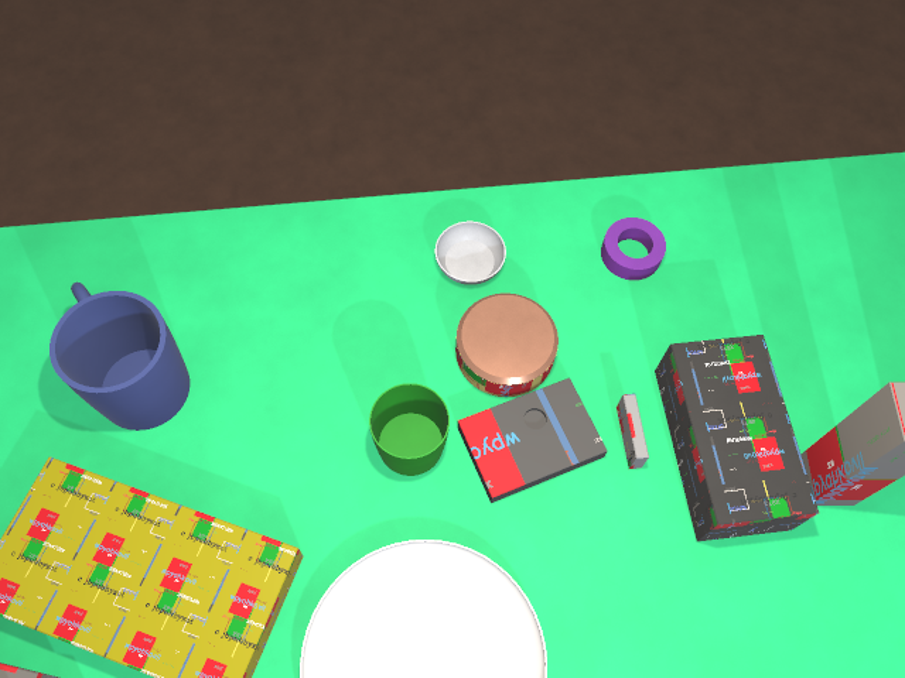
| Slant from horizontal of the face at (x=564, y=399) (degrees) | 0 |
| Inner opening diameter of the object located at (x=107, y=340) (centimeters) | 8 |
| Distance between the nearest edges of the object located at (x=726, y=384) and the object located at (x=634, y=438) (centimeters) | 3 |
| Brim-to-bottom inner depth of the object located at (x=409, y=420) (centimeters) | 5 |
